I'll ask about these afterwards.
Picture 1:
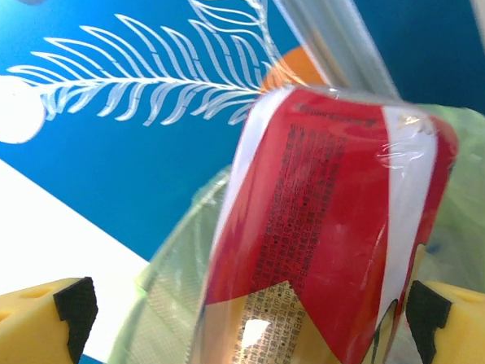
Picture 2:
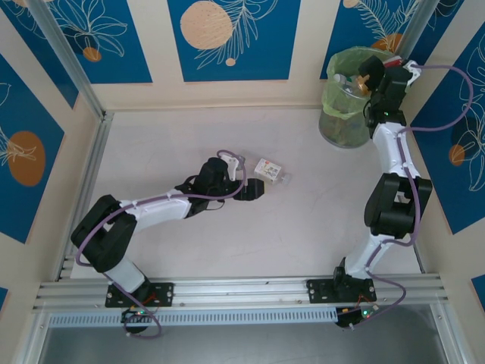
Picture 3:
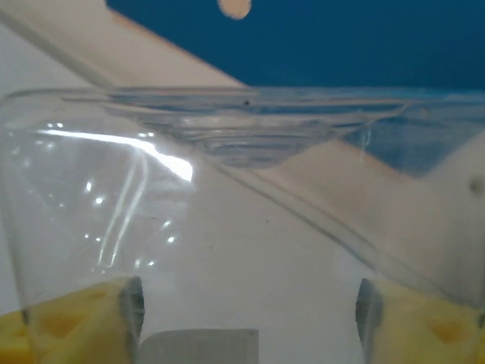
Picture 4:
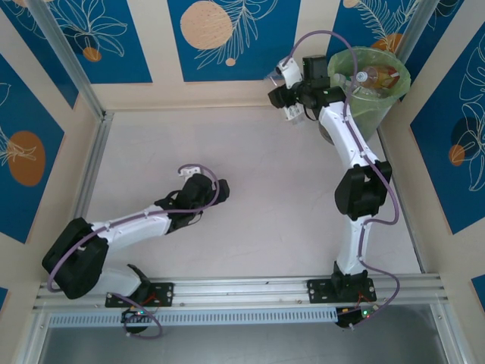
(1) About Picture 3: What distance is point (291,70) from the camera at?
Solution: 29.7 centimeters
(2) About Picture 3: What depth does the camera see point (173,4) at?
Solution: 32.6 centimeters
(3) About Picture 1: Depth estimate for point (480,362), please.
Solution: 6.6 centimeters
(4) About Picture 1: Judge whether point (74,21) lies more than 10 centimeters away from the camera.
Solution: Yes
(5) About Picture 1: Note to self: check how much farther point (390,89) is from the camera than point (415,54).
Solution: 5.6 centimeters
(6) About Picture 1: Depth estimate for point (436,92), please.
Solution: 24.6 centimeters
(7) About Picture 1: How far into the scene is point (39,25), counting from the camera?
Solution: 22.8 centimeters
